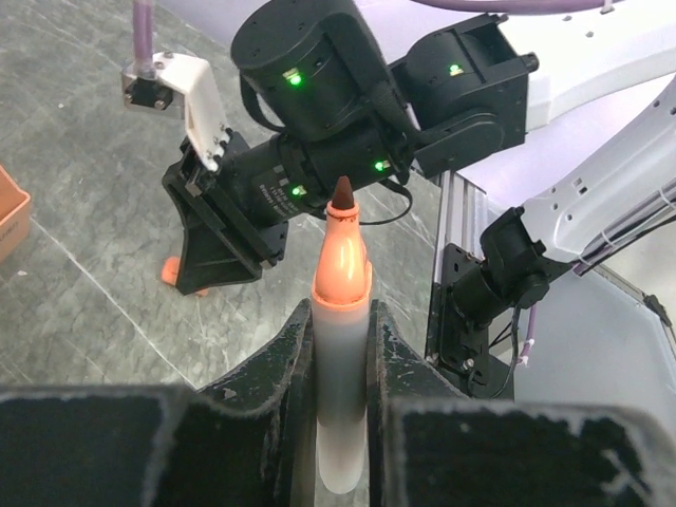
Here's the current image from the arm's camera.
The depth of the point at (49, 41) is 49.1 cm.
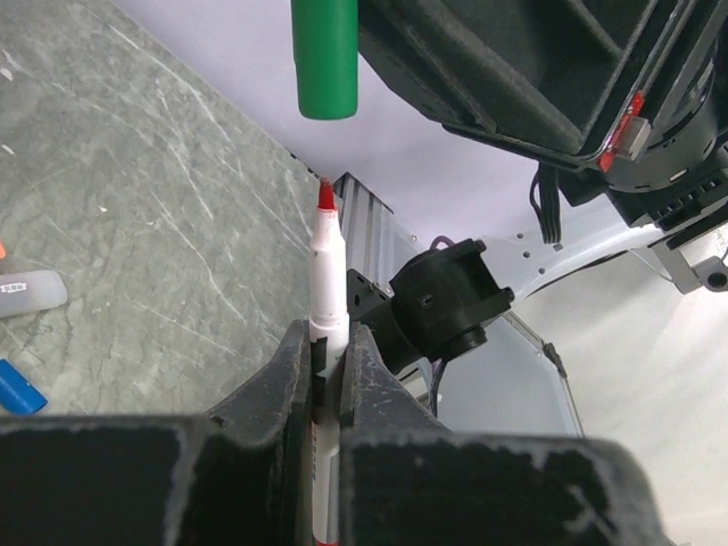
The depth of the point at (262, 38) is 56.8 cm.
